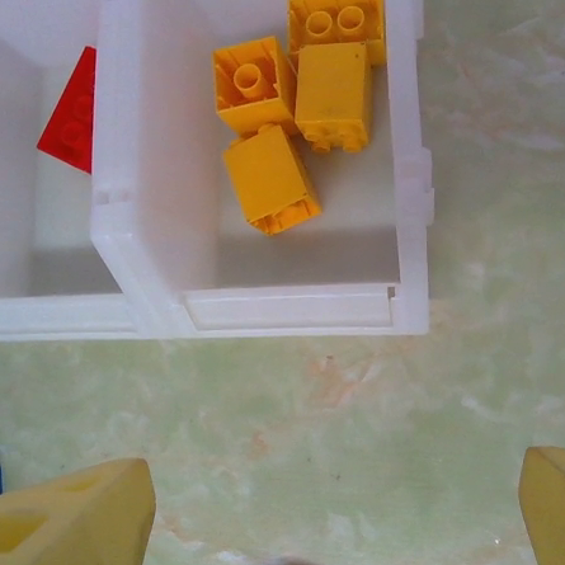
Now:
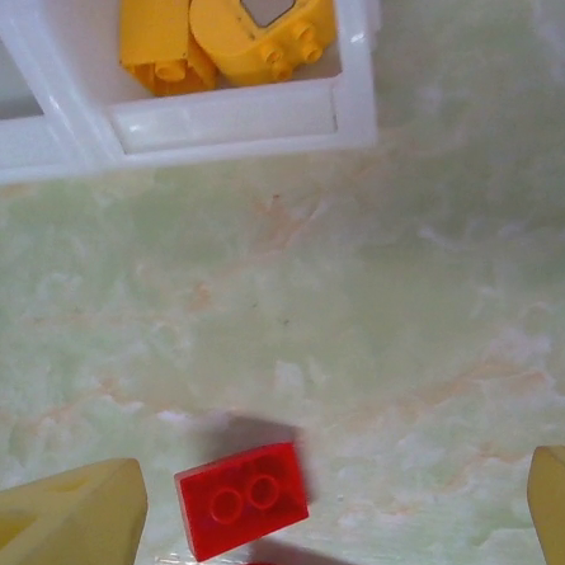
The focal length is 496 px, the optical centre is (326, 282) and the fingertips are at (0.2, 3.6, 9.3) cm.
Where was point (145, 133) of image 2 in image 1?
[215, 315]
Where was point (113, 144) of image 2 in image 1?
[186, 322]
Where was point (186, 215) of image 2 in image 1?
[247, 370]
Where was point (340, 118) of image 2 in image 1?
[396, 316]
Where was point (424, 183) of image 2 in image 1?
[469, 355]
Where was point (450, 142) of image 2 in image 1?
[493, 318]
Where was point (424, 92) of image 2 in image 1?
[470, 269]
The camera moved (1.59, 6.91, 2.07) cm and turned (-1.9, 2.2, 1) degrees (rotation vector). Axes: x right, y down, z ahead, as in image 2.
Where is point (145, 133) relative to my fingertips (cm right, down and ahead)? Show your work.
Same point in image 1: (215, 315)
Lens distortion: small
Corrected for the turn = (215, 315) rotated by (1.9, -2.2, -1) degrees = (195, 301)
Disparity in y = 301 - 133 = 168 px
Pixels from centre = 301 - 282 = 19 px
Depth = (focal length * move down - pixels from centre * move ahead) / disparity = (496 * 6.91 - 19 * 2.07) / 168 = (3427.36 - 39.33) / 168 = 3388.03 / 168 = 20.2 cm
Right of the camera = (x - centre x) * depth / focal length = (145 - 326) * 20.2 / 496 = -7.4 cm
Down from the camera = (y - centre y) * depth / focal length = (133 - 282) * 20.2 / 496 = -6.1 cm
Offset = (right, down, depth) - fingertips = (-7.4, -6.1, 20.2) - (0.2, 3.6, 9.3) = (-7.6, -9.7, 10.9) cm
Between the fingers? no
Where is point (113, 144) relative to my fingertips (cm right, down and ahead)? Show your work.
Same point in image 1: (186, 322)
Lens distortion: small
Corrected for the turn = (186, 322) rotated by (1.9, -2.2, -1) degrees = (166, 308)
Disparity in y = 308 - 144 = 164 px
Pixels from centre = 308 - 282 = 26 px
Depth = (focal length * move down - pixels from centre * move ahead) / disparity = (496 * 6.91 - 26 * 2.07) / 164 = (3427.36 - 53.82) / 164 = 3373.54 / 164 = 20.6 cm
Right of the camera = (x - centre x) * depth / focal length = (113 - 326) * 20.6 / 496 = -8.8 cm
Down from the camera = (y - centre y) * depth / focal length = (144 - 282) * 20.6 / 496 = -5.7 cm
Offset = (right, down, depth) - fingertips = (-8.8, -5.7, 20.6) - (0.2, 3.6, 9.3) = (-9.0, -9.3, 11.3) cm
Between the fingers? no
